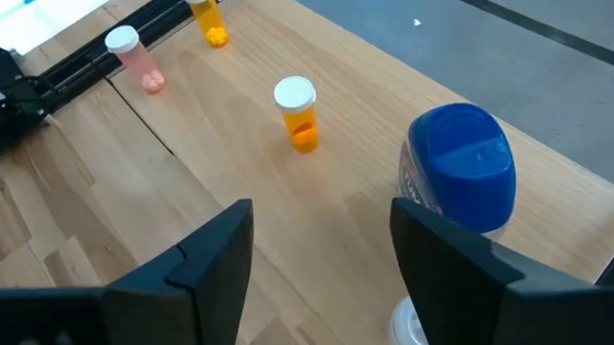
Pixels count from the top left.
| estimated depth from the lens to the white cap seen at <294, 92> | 23.2 cm |
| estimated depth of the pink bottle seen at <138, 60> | 30.5 cm |
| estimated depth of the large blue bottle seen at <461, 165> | 15.9 cm |
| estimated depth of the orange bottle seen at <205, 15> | 32.5 cm |
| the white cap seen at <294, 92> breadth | 2.7 cm |
